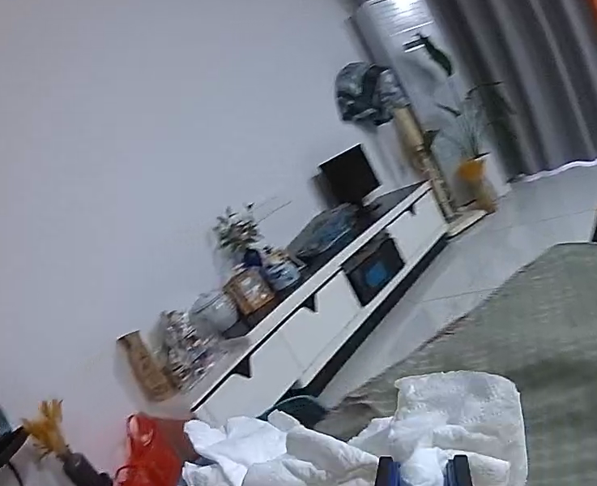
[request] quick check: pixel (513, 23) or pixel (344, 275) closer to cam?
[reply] pixel (344, 275)
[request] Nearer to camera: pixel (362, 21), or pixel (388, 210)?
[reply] pixel (388, 210)
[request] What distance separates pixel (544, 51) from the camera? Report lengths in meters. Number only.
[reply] 3.06
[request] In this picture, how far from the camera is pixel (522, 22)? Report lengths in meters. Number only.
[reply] 3.07
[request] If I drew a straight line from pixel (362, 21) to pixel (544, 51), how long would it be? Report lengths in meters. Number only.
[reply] 1.32
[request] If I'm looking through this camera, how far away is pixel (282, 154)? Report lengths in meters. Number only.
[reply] 2.74
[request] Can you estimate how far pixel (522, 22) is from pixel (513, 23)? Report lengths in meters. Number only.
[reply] 0.07
